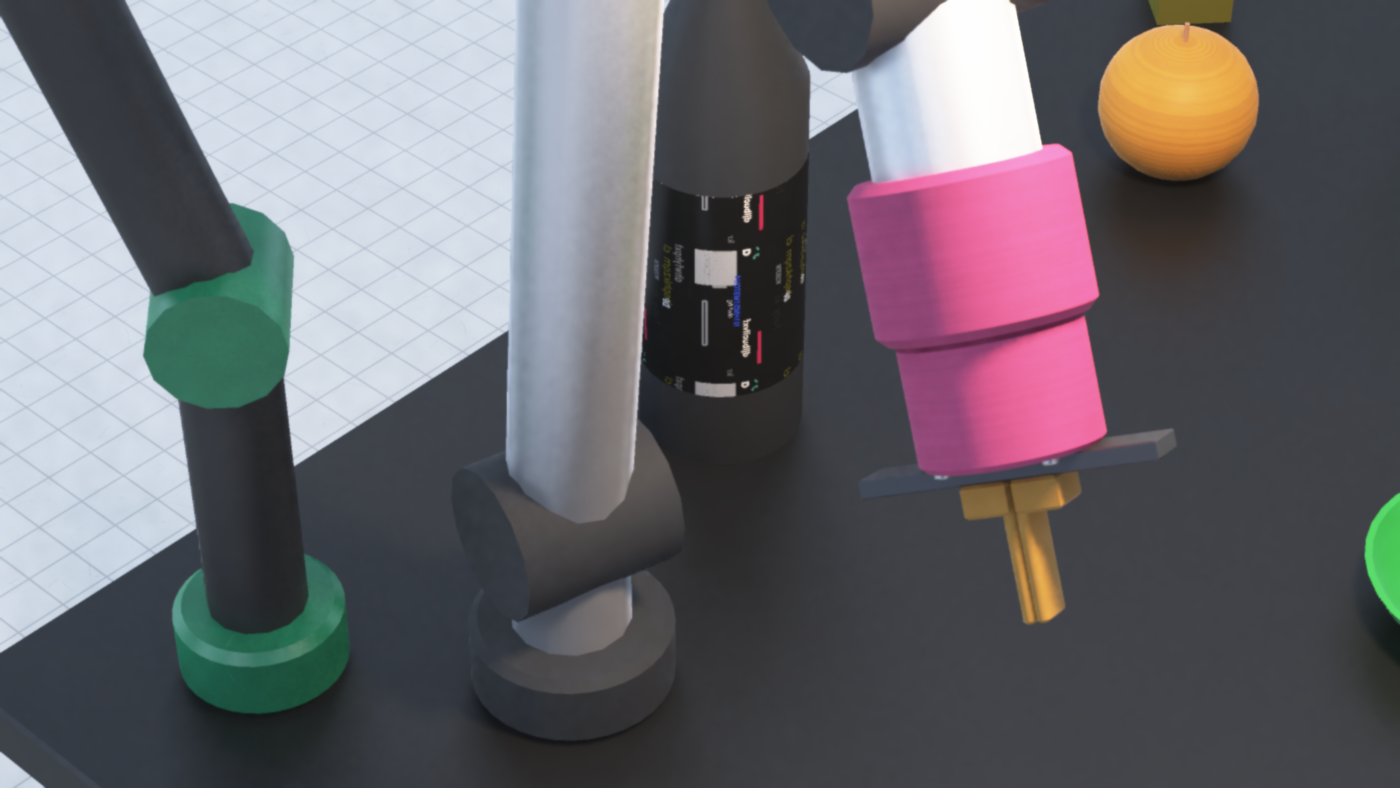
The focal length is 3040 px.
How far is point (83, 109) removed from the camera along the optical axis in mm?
1088

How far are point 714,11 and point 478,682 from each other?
29.5 centimetres

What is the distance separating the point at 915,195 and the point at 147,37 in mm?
2270

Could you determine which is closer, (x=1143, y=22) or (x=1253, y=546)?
(x=1253, y=546)

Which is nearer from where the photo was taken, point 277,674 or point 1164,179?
point 277,674

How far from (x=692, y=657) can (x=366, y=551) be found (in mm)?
159

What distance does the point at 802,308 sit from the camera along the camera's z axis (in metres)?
1.370

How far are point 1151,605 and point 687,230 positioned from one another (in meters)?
0.258

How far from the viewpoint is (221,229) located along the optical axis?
1138mm

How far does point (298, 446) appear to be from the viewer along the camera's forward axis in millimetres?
2550

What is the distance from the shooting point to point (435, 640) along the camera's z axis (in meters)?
1.303

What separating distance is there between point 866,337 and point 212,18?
5.687 feet

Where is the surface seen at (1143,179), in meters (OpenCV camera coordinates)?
(0.228, -0.110, 1.565)

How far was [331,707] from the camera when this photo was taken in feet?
4.175

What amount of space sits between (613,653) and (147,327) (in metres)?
0.240

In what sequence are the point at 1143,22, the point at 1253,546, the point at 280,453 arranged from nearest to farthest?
the point at 280,453, the point at 1253,546, the point at 1143,22

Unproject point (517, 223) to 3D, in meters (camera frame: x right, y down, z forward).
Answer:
(-0.066, -0.062, 1.104)

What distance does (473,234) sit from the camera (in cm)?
278.0

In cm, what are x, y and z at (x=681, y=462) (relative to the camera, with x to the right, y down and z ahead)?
(-0.8, 3.1, 139.3)

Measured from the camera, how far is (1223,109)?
1517 mm

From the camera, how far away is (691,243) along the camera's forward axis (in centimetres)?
131.5

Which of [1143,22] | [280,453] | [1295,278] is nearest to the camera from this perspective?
[280,453]
